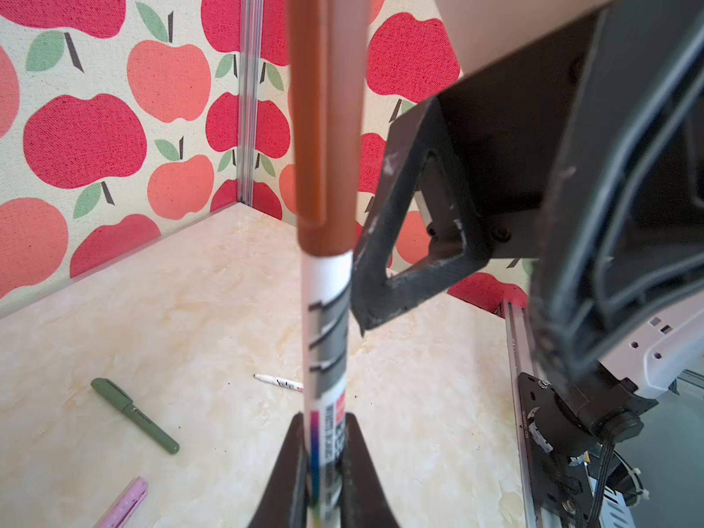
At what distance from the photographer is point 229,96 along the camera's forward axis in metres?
0.683

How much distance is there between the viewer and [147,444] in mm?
312

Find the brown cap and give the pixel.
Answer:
(324, 137)

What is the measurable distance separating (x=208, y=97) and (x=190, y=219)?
0.267m

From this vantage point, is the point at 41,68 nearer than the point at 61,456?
No

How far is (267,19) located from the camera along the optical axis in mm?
639

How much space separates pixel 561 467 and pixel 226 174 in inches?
33.16

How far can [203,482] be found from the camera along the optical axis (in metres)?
0.302

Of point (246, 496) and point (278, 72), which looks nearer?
point (246, 496)

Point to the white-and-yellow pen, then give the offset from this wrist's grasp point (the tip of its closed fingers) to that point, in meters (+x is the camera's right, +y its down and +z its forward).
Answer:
(278, 382), offset (-0.094, 0.106, 0.315)

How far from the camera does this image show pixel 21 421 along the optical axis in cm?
29.1

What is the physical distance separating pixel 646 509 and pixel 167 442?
594mm

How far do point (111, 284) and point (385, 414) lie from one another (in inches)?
19.04

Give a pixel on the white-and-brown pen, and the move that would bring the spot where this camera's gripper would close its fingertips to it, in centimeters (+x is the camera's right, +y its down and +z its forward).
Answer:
[329, 348], offset (0.6, -3.3, -3.3)

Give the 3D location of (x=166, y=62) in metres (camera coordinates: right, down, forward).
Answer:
(-0.350, -0.354, 0.514)

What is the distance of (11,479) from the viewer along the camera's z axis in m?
0.257

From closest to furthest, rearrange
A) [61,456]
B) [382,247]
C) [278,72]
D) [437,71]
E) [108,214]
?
[382,247], [61,456], [108,214], [437,71], [278,72]

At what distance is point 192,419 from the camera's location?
1.131 feet

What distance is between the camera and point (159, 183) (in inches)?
22.95

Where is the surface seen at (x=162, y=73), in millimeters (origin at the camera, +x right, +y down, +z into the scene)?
(-358, -335, 515)
